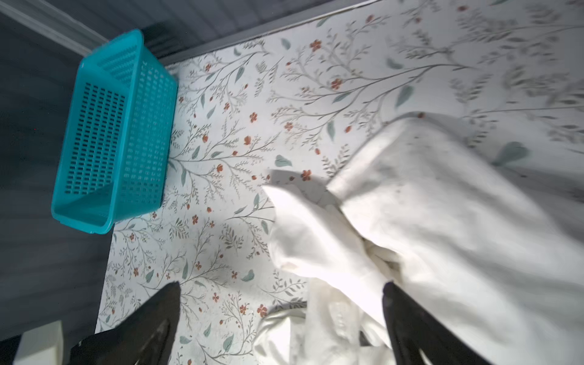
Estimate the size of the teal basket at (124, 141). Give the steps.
Actual size ≈ 34.7 cm
Edges: (100, 233), (137, 30)
Size in pixels = sqrt((137 - 100)^2 + (233 - 30)^2) = 206 px
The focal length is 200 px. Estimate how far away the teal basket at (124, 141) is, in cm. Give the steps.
Depth = focal length * actual size / size in pixels = 200 * 34.7 / 206 = 33.7 cm
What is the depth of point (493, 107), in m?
0.22
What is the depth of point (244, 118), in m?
0.37
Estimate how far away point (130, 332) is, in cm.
6.6
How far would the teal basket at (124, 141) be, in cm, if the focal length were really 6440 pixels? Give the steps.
Depth = focal length * actual size / size in pixels = 6440 * 34.7 / 206 = 1084.8 cm
